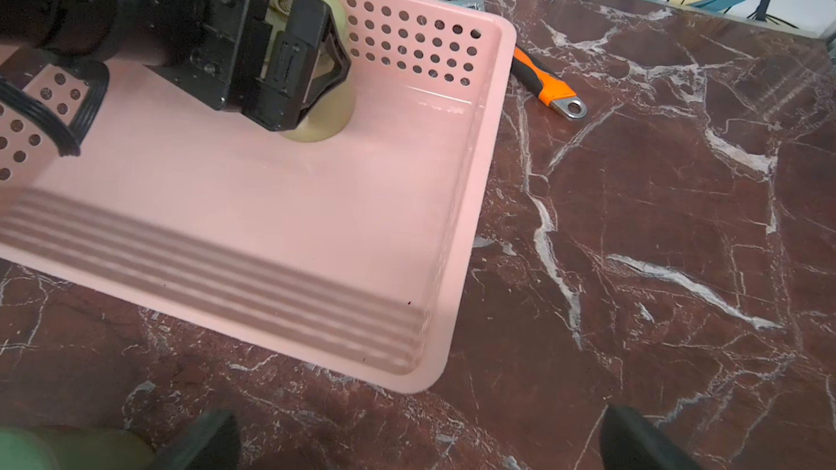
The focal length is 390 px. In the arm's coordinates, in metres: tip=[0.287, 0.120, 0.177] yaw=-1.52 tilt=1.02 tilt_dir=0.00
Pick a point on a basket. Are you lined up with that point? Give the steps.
Basket: pixel (294, 249)
Spot straight below the gripper: (398, 446)
Error right in the image: about -0.081 m
Error up in the image: about 0.118 m
Image right, in the arm's axes = (cos(yaw), sin(yaw)) = (cos(-1.52), sin(-1.52)) = (0.051, -0.999)
Image up, in the arm's axes = (-sin(yaw), cos(yaw)) = (0.999, 0.051)
Move = error right * image right + error up * image up = -0.081 * (0.051, -0.999) + 0.118 * (0.999, 0.051) = (0.114, 0.087) m
Goal = tip + move = (0.287, 0.120) + (0.114, 0.087) = (0.401, 0.207) m
Distance to move = sqrt(0.114^2 + 0.087^2) = 0.143 m
Lined up (within 0.02 m)? 0.143 >= 0.02, so no
